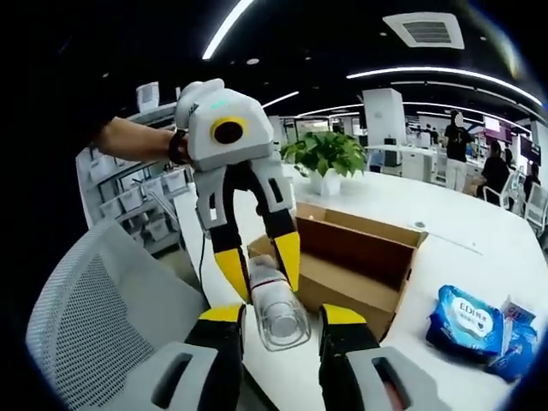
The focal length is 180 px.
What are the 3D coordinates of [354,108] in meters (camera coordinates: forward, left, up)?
(4.879, -2.439, 3.780)

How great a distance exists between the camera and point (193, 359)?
0.046 meters

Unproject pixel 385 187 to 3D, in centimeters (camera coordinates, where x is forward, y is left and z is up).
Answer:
(80.4, -53.1, 16.7)

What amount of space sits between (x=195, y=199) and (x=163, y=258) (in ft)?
4.734

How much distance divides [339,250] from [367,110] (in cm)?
583.4

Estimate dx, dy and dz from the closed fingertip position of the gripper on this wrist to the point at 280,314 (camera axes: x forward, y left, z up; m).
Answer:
(-0.041, 0.012, 0.006)

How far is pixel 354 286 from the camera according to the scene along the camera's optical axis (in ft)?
1.048

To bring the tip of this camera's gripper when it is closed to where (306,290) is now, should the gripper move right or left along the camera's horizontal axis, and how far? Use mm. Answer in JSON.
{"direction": "right", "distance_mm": 29}

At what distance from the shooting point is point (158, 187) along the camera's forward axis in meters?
1.848

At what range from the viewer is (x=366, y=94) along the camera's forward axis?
409.9 centimetres

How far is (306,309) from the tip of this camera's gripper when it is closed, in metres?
0.199

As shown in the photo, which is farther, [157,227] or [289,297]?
[157,227]

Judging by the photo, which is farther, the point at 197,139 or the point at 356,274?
the point at 356,274

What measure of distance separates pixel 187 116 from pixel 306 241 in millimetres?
385

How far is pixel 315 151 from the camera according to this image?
688 mm

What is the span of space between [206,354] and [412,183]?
113.0cm

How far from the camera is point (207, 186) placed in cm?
15.6

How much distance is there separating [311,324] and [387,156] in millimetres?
4305

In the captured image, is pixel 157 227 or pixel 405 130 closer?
pixel 157 227

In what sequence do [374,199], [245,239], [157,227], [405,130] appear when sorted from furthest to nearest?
1. [405,130]
2. [157,227]
3. [374,199]
4. [245,239]

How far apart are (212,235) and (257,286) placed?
5.8cm

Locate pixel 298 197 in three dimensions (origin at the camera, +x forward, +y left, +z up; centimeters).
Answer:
(83.4, -7.9, 10.9)

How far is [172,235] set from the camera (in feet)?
6.963

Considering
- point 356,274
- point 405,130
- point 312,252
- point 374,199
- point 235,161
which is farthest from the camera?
point 405,130

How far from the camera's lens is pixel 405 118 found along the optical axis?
426.8cm

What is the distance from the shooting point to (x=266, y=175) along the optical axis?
0.160 m

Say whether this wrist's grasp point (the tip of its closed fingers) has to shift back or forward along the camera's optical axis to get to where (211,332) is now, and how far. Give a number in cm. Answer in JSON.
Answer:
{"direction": "back", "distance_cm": 6.1}
